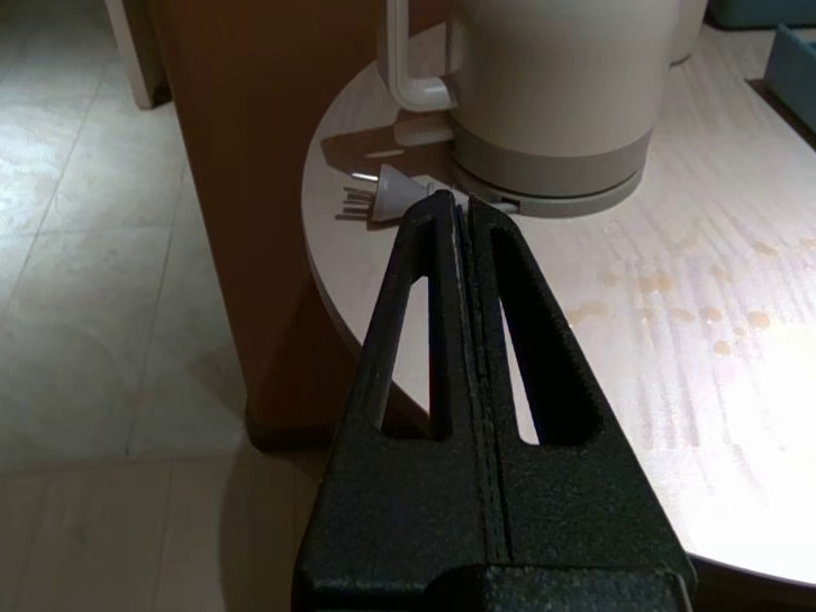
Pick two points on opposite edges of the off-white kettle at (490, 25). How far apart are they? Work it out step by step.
Actual span: about 17.0 cm
Endpoints: (382, 12), (670, 49)
Span in pixels = sqrt((670 - 382)^2 + (49 - 12)^2) = 290 px
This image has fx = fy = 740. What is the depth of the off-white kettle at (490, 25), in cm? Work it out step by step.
Distance from the camera = focal length * actual span / span in pixels = 740 * 17.0 / 290 = 43.4 cm
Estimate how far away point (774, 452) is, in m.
0.355
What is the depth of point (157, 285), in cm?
145.1
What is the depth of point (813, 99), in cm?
53.7
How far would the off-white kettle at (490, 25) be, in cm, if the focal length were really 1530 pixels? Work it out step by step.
Distance from the camera = focal length * actual span / span in pixels = 1530 * 17.0 / 290 = 89.7 cm
